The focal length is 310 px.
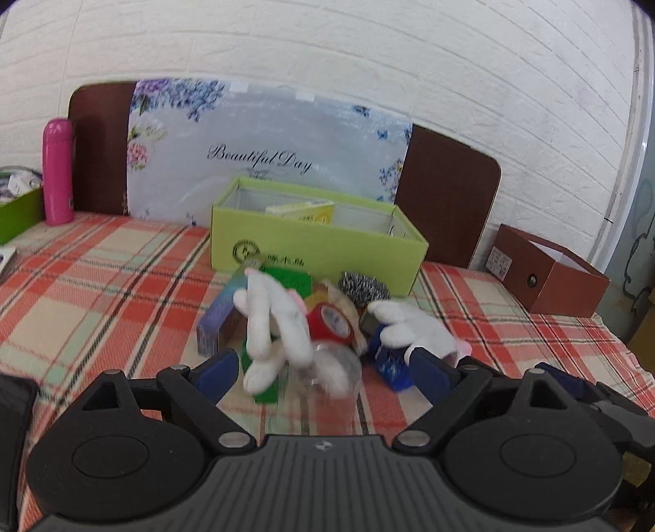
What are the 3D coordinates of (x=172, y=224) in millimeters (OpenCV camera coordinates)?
(-264, -93, 482)

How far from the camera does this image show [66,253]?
0.321 meters

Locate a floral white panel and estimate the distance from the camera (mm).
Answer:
(266, 151), 455 mm

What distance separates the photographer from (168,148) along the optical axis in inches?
16.88

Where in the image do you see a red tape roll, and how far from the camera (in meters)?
(328, 325), 0.266 meters

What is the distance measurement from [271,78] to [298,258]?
12.11 inches

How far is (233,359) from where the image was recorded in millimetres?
128

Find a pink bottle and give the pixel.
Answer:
(57, 172)

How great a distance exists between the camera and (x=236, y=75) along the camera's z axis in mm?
406

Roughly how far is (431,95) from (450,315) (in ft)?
1.244

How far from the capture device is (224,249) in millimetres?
365

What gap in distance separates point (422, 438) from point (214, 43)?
0.565 meters

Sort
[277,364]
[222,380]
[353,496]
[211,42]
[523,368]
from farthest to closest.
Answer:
[211,42], [523,368], [277,364], [222,380], [353,496]

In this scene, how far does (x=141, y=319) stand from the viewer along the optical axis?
0.897 feet

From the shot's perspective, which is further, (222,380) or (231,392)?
(231,392)

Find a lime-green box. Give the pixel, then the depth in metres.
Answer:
(315,249), 0.372 metres

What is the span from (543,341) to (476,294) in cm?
14.9

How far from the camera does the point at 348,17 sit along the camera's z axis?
14.52 inches

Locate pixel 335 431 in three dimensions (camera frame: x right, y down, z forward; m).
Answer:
(0.010, 0.121, 0.218)

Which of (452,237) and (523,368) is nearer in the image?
(523,368)

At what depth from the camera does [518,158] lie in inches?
20.14
